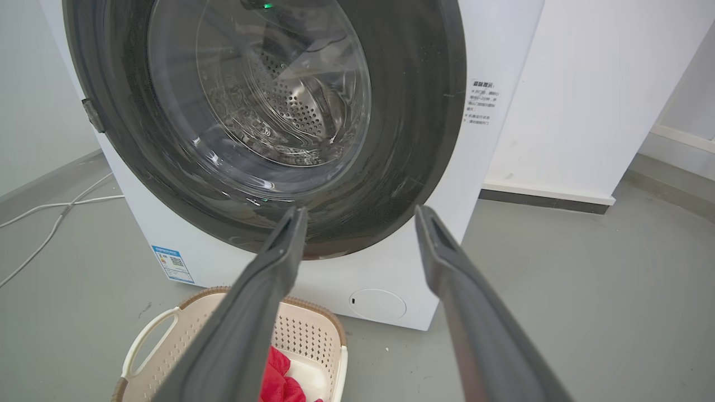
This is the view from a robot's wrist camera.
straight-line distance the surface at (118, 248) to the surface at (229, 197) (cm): 63.3
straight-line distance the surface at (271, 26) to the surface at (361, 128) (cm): 17.6
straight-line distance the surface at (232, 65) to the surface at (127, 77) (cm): 13.9
